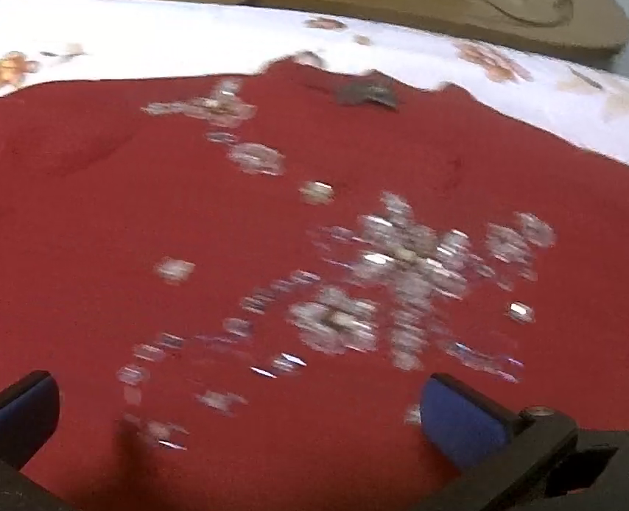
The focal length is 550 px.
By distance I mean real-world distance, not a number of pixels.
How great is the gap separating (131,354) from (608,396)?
0.701 ft

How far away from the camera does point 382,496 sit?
0.18 meters

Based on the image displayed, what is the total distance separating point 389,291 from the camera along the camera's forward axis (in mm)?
250

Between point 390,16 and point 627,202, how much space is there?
51.3cm

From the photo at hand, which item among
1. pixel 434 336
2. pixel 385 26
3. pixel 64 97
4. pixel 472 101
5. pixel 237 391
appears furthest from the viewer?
pixel 385 26

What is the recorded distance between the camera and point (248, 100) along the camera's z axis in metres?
0.34

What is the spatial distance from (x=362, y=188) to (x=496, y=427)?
20.0 centimetres

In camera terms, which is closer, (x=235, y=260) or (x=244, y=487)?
(x=244, y=487)

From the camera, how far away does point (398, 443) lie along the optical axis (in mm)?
198

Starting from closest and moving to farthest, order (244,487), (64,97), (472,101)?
(244,487) → (64,97) → (472,101)

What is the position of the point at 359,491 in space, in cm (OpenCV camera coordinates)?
(1.8, 8.4, 18.3)

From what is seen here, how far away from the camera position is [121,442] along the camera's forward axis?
18.0 cm

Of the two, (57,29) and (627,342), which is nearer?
(627,342)

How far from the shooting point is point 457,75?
1.386ft

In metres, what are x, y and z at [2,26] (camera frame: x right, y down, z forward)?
(-0.261, -0.197, 0.383)

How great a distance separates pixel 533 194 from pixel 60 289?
26.9 cm

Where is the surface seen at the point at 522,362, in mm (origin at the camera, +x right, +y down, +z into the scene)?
(95, 48, 232)

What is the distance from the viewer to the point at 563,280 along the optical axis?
271 millimetres

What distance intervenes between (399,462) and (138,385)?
0.10 metres

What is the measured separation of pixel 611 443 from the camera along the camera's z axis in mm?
90

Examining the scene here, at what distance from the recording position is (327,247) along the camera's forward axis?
0.26 meters

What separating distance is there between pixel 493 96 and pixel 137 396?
0.35m

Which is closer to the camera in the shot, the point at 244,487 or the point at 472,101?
the point at 244,487
